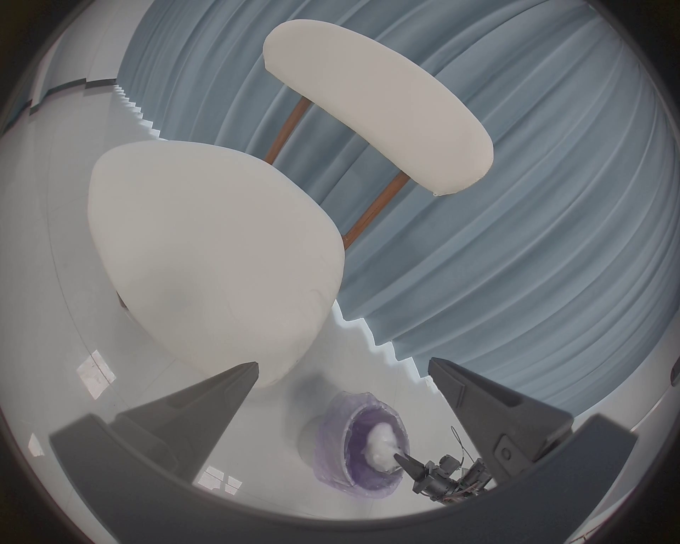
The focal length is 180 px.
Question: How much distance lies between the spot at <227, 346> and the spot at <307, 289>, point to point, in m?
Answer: 0.107 m

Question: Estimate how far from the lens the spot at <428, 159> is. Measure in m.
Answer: 0.247 m

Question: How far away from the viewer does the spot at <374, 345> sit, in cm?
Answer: 86.7 cm

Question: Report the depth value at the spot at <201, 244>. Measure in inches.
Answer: 6.4 in

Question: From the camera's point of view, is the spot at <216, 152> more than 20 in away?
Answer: No

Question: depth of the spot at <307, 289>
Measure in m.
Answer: 0.213 m

